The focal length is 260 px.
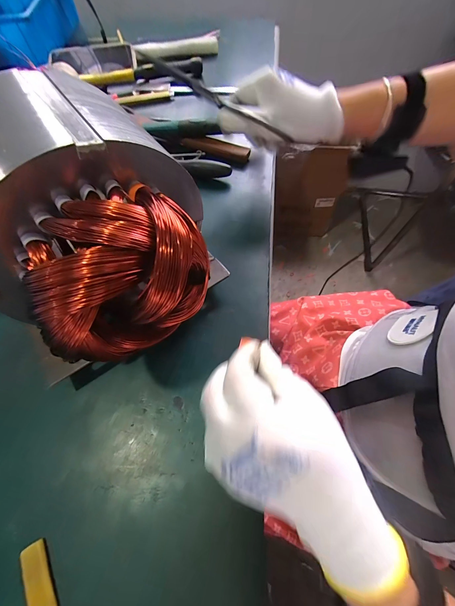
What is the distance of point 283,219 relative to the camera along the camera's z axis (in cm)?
132.6

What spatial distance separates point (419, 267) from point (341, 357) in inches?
47.28

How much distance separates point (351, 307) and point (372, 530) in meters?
0.34

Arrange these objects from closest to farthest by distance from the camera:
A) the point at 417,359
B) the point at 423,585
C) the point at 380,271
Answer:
the point at 423,585
the point at 417,359
the point at 380,271

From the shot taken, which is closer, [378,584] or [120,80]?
[378,584]

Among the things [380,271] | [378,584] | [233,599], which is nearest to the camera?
[378,584]

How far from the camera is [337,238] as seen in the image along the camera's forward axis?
4.462 ft

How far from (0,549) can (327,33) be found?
926 mm

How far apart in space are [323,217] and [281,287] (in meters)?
0.48

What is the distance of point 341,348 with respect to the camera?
38.4 cm

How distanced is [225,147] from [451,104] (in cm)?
27.9

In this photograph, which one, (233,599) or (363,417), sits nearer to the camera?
(233,599)

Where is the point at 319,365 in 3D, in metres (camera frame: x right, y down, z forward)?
(0.139, 0.093, 0.392)

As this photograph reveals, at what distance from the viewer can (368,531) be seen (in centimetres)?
15.1

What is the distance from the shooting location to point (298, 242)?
1.32 meters

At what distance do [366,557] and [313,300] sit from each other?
37.6 cm

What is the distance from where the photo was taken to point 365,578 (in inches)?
5.81

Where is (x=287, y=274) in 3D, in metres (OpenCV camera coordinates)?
(0.281, -0.134, 1.227)

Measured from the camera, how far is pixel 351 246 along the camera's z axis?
132.4 cm

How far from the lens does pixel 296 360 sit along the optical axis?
42.5 centimetres

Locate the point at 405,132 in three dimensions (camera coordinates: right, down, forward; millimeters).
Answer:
(212, -204, 312)

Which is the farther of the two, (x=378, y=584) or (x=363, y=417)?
(x=363, y=417)

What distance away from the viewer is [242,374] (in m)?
0.18
